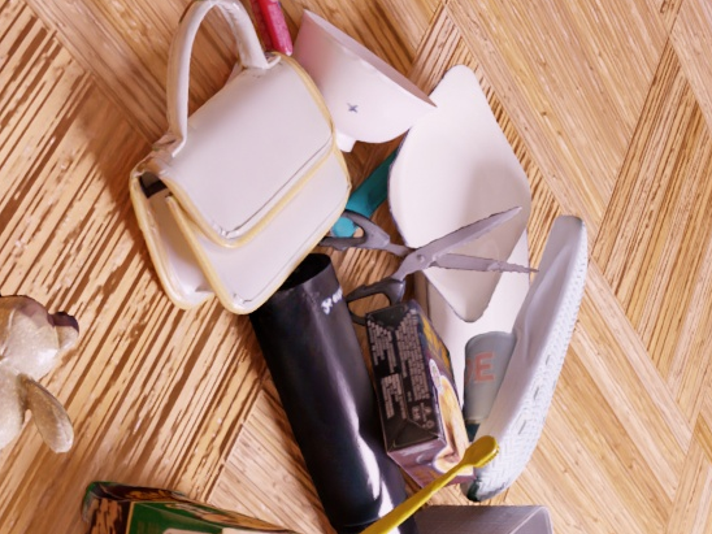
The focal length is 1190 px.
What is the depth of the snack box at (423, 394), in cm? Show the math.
Opposite edges: (393, 304), (435, 479)
True size ~ 13.6 cm
Apparent size = sqrt((435 - 393)**2 + (479 - 304)**2) = 180 px
Depth = focal length * true size / apparent size = 1190 * 13.6 / 180 = 89.9 cm
